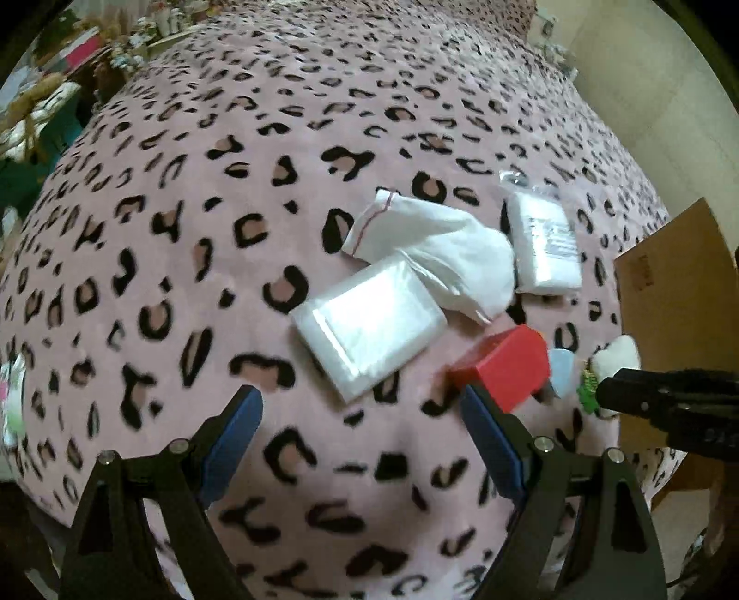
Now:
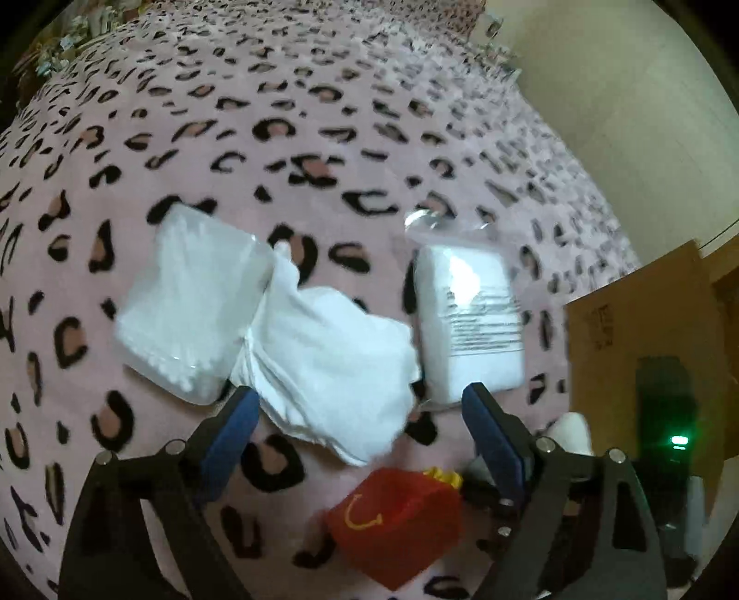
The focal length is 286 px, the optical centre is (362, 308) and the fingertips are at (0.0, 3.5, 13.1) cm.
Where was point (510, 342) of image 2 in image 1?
[571, 254]
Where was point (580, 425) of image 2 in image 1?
[631, 344]
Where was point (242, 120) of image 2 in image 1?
[374, 105]
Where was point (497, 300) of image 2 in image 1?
[560, 226]
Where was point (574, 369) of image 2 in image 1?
[622, 308]
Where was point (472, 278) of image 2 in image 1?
[544, 212]
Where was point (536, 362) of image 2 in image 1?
[592, 291]
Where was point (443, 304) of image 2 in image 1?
[526, 225]
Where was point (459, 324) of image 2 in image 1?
[537, 236]
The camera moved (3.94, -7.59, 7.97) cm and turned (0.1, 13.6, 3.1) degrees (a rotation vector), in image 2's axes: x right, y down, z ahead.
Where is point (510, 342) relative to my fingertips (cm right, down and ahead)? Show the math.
Same point in image 1: (571, 254)
Lens distortion: too large to triangulate
Depth by eye ~ 15.6 cm
Right of the camera ~ 9.0 cm
Down from the camera ~ 2.0 cm
Offset = (right, down, depth) - fingertips = (9.0, 2.0, 15.6) - (0.0, 3.5, 13.1) = (9.0, -1.5, 2.5) cm
Is that point where the fingertips would close? no
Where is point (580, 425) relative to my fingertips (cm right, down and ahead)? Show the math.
Same point in image 1: (631, 344)
Lens distortion: too large to triangulate
Depth by eye ~ 17.2 cm
Right of the camera ~ 18.3 cm
Down from the camera ~ 9.8 cm
Offset = (right, down, depth) - fingertips = (18.3, 9.8, 17.2) - (0.0, 3.5, 13.1) = (18.3, 6.3, 4.1) cm
Is that point where the fingertips would close? no
